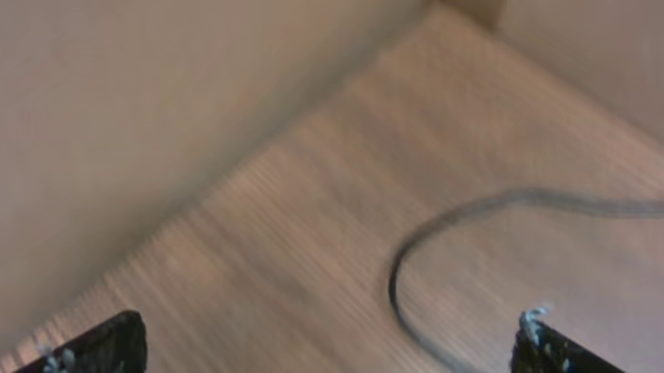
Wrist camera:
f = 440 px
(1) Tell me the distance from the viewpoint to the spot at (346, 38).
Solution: Estimated at 13.7 in.
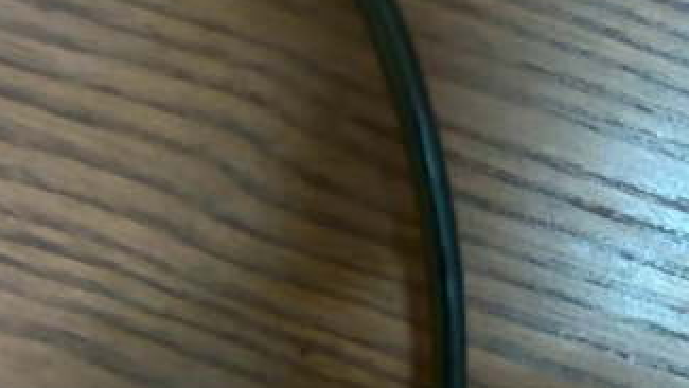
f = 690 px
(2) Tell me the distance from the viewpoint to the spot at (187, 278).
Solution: Estimated at 4.0 in.
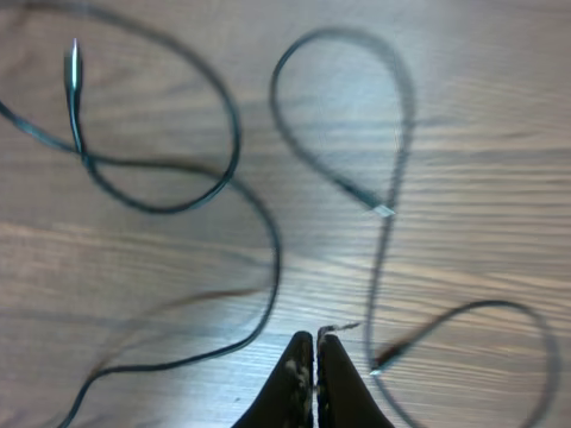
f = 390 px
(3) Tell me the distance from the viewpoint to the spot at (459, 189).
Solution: Estimated at 11.7 in.
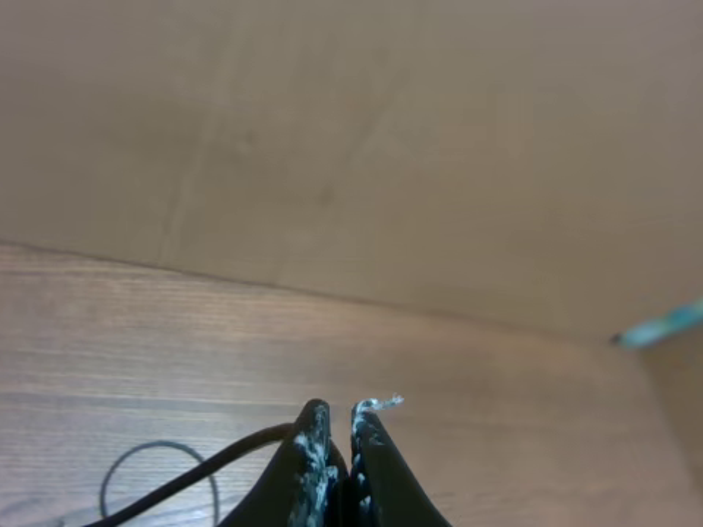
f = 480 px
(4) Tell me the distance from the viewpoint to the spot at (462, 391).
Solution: Estimated at 27.2 in.
